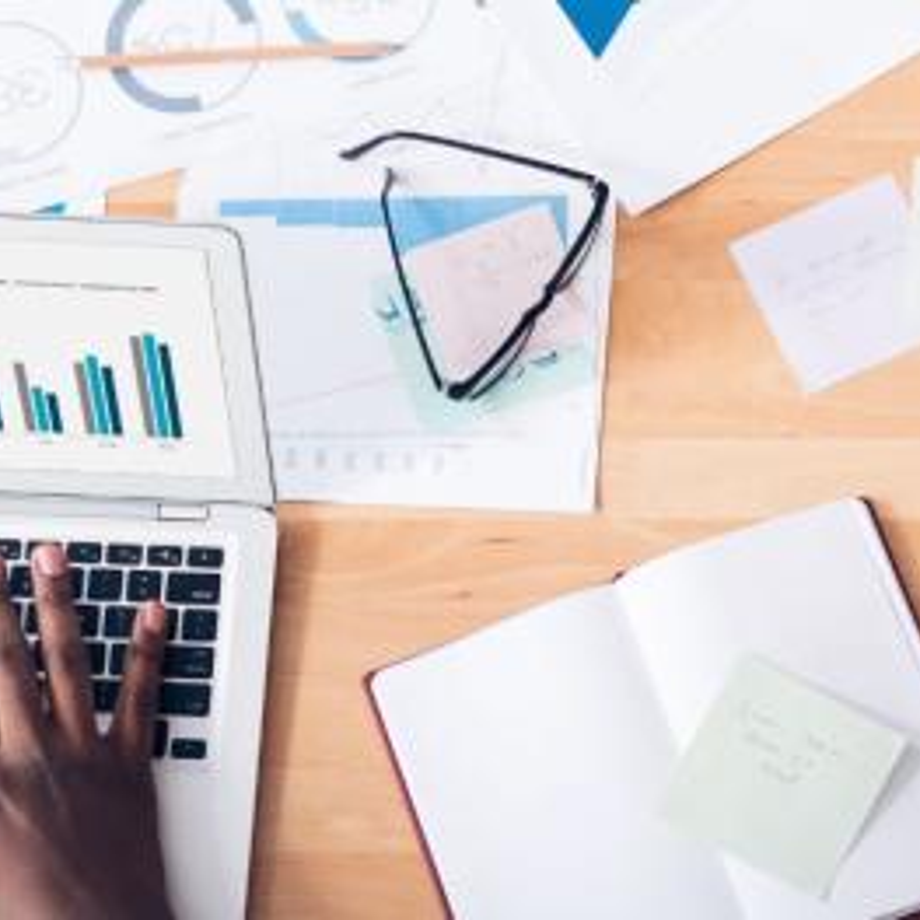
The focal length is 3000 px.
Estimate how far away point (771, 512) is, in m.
1.412
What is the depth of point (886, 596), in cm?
139.4
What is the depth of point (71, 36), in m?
1.475
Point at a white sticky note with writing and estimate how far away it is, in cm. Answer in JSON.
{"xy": [781, 774], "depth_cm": 136.5}
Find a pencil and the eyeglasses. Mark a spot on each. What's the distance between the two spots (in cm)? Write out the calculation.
Pencil: pixel (236, 54), depth: about 146.5 cm
Eyeglasses: pixel (529, 313), depth: about 141.7 cm
Gap in the image plane: about 19.5 cm
Depth gap = 146.5 - 141.7 = 4.8 cm
Distance = sqrt(gap in the image plane^2 + depth gap^2) = sqrt(19.5^2 + 4.8^2) = 20.1 cm
